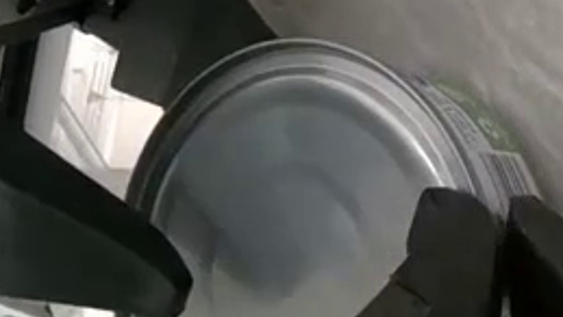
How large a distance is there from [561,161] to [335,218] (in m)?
0.045

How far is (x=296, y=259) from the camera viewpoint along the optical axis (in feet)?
0.435

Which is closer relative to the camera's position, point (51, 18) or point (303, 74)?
point (303, 74)

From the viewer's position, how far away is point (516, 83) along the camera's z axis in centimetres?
13.7

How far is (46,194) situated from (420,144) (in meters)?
0.061

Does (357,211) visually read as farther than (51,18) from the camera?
No

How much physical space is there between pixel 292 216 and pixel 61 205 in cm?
3.8

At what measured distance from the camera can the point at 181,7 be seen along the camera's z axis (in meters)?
0.193

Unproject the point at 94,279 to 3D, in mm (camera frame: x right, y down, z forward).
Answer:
(-30, 20, 128)

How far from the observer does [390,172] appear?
117 millimetres

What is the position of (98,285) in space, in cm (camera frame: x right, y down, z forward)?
(-2.9, 2.1, 12.8)

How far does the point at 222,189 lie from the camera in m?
0.144

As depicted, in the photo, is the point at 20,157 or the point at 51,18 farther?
the point at 51,18

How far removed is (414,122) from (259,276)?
4.6 cm

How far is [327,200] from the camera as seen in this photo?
12.8cm

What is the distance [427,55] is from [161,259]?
0.076m

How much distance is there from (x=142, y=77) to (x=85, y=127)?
16.5 cm

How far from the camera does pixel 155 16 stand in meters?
0.200

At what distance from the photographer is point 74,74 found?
38.1 centimetres

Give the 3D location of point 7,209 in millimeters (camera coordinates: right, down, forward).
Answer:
(-42, 8, 124)

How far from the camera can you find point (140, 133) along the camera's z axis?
12.03 inches
